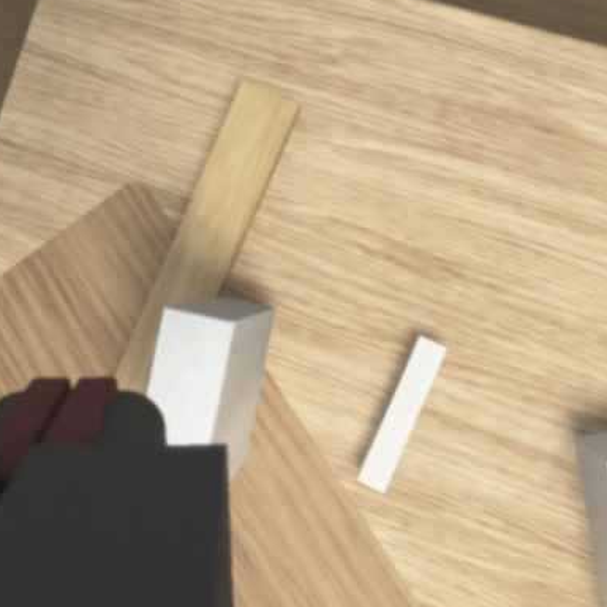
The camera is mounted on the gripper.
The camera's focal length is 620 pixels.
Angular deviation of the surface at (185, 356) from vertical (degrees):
90
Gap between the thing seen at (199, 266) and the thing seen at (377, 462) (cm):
10.1
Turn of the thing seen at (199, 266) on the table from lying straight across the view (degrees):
66
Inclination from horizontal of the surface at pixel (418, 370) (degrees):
1
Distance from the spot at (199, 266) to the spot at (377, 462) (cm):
13.1
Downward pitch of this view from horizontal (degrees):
84
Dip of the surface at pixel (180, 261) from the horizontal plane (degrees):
0
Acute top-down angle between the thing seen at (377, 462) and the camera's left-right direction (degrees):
67
